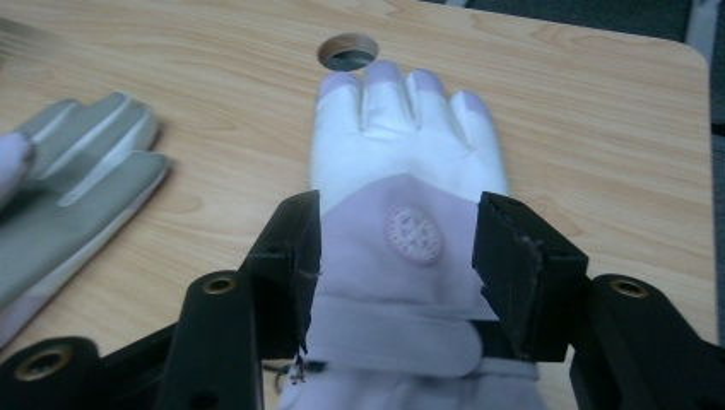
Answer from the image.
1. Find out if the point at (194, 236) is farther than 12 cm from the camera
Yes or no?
yes
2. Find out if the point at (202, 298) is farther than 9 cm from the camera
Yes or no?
no
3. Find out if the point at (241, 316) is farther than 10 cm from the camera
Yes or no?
no
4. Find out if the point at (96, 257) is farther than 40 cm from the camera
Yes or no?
no
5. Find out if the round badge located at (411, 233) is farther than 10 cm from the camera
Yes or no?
yes
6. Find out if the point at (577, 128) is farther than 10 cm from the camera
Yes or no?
yes
